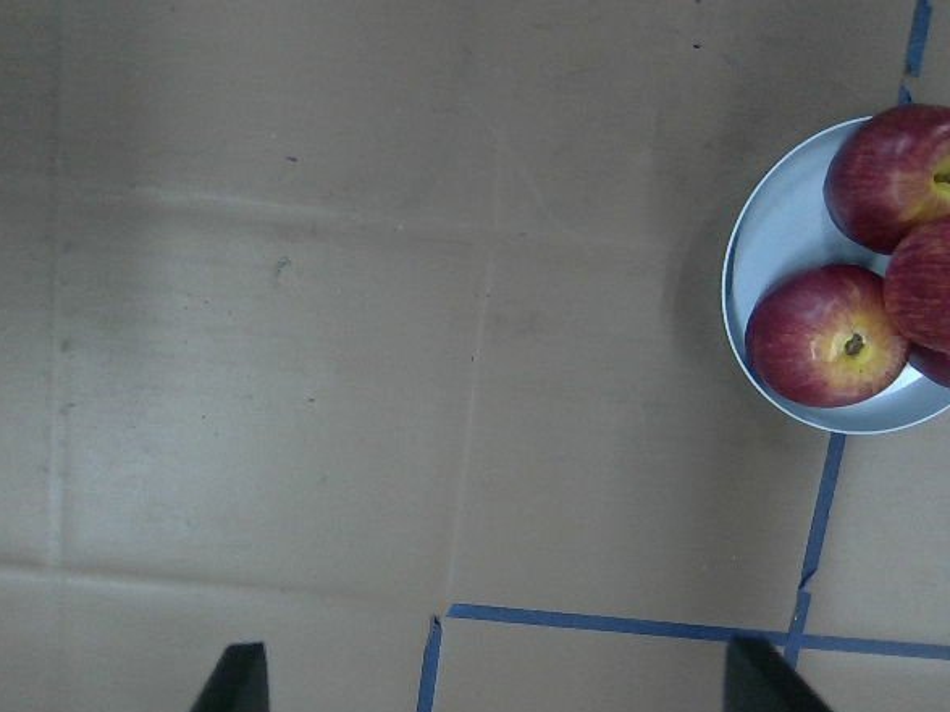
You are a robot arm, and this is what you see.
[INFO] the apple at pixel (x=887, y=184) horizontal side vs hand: Right.
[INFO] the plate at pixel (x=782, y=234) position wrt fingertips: Right: 19.3 centimetres, up: 12.2 centimetres, forward: 29.5 centimetres.
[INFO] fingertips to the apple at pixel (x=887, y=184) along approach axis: 23.1 centimetres.
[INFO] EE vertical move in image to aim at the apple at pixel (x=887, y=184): Up.
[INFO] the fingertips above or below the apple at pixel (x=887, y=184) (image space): Below.
